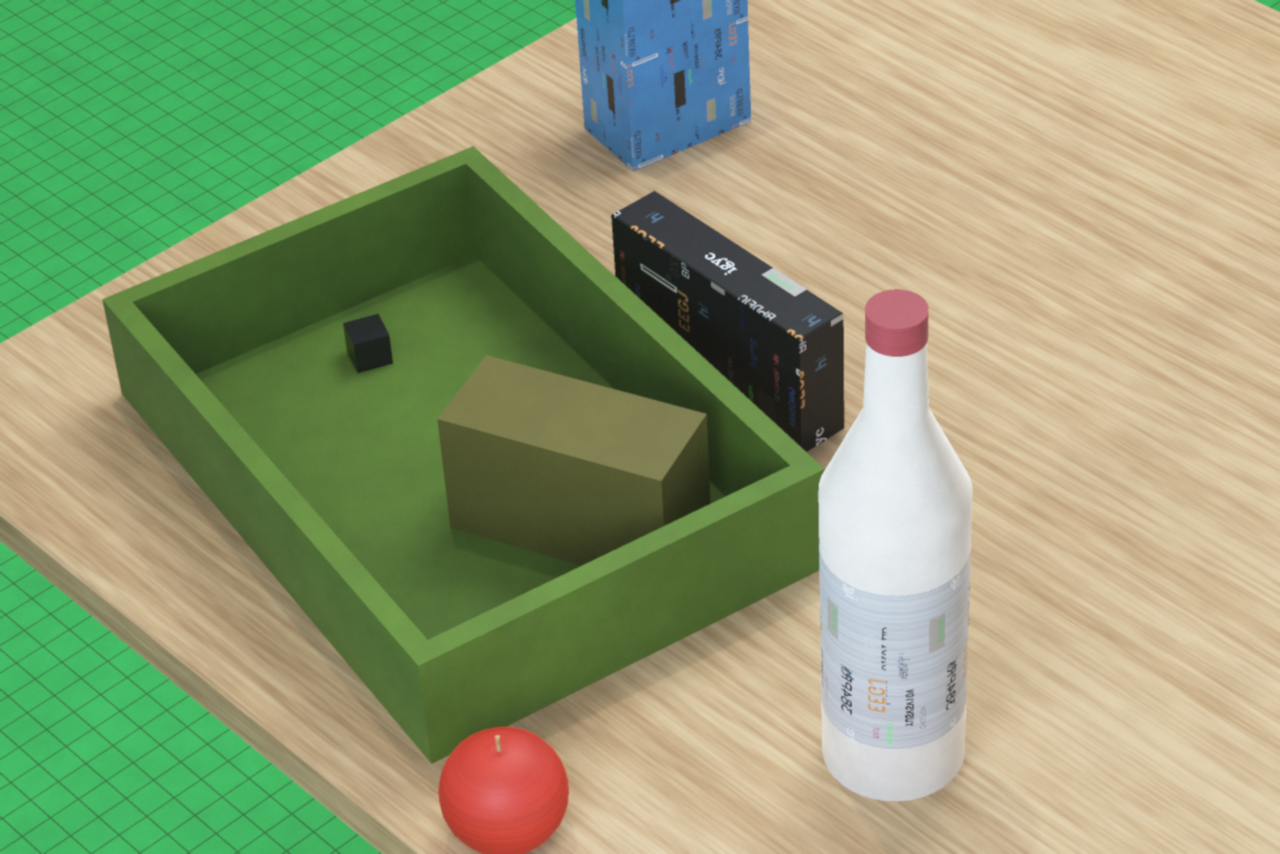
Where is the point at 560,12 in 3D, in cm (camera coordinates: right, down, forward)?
(-9.6, -50.1, 375.6)

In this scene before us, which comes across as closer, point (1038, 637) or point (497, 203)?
point (1038, 637)

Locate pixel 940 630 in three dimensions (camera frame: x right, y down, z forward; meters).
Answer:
(0.151, 0.102, 1.557)

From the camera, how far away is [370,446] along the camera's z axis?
186.1 cm

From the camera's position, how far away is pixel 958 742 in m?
1.628

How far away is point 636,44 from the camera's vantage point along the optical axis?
6.564 feet

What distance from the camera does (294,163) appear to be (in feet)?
11.638

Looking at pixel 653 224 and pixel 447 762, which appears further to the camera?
pixel 653 224

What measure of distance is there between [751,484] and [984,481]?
0.572ft

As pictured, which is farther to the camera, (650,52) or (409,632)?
(650,52)

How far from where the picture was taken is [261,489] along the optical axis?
1736mm

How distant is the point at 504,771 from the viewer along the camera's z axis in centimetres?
157.8

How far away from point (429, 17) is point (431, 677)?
222.8cm

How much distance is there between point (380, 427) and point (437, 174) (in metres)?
0.176

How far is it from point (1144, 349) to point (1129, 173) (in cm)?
18.1

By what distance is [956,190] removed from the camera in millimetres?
2030

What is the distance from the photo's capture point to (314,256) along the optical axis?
75.68 inches
